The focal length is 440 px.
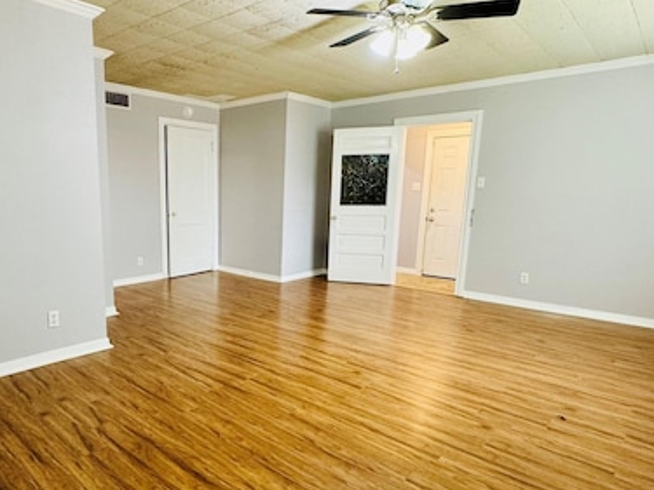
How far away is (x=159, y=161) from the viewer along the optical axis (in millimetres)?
5575

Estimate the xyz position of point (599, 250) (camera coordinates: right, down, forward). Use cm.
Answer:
(256, 9, 498)

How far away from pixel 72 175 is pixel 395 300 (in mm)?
3762

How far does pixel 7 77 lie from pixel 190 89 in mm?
3047

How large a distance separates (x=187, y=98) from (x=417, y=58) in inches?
120

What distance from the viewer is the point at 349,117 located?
6498 mm

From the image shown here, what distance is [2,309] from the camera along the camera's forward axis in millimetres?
2510

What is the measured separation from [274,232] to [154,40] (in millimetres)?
2951

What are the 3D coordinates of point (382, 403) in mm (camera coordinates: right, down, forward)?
(308, 977, 2726)

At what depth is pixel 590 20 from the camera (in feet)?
12.2

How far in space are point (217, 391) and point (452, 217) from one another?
5.13 meters

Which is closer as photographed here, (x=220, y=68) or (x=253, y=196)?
(x=220, y=68)

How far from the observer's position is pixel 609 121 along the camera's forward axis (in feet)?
16.1

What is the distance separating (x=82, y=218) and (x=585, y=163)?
4.74 metres

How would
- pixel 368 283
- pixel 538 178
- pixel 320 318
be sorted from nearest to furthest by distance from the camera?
1. pixel 320 318
2. pixel 538 178
3. pixel 368 283

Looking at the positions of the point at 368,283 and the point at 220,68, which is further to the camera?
the point at 368,283

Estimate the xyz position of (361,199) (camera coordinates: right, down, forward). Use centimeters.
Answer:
(38, -58, 613)

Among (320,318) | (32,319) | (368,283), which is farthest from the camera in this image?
(368,283)

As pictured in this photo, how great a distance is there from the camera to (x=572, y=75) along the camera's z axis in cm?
503

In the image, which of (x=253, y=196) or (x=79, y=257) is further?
(x=253, y=196)

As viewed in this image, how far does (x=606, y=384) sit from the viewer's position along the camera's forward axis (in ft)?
10.9

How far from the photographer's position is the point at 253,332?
385 cm

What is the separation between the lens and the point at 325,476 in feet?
6.43
